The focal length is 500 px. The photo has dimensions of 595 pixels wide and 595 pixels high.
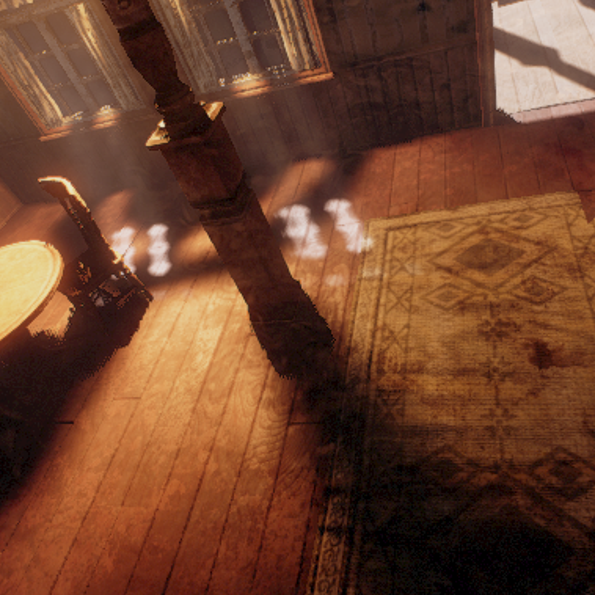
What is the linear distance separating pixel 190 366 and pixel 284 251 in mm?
1315

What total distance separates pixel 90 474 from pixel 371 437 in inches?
75.9

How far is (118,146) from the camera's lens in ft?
19.6

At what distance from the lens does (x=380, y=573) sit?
241cm

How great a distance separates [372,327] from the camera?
3.51 meters

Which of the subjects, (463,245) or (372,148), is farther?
(372,148)

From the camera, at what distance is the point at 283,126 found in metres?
5.35

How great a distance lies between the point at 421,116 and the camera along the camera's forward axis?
195 inches

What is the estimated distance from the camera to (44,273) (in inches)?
152

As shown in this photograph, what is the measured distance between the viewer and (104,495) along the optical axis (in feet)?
10.8

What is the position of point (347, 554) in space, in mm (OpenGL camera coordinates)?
(257, -1287, -2521)

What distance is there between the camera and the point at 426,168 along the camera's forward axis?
15.4ft

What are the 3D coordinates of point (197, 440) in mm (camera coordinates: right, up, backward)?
(-655, -940, -3365)

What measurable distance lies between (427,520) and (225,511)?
117 centimetres

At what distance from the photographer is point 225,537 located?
9.33 feet

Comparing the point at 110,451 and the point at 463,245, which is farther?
the point at 463,245

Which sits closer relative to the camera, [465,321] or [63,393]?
[465,321]

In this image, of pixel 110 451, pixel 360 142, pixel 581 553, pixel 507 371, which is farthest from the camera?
pixel 360 142

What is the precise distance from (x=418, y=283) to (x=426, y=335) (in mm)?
504

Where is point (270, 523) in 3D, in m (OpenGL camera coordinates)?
(-0.14, -1.25, -2.81)

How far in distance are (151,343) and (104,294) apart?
0.70 meters

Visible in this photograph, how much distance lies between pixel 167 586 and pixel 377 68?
14.6 ft

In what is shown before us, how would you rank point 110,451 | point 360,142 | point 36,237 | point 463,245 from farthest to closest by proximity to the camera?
point 36,237 > point 360,142 > point 463,245 > point 110,451
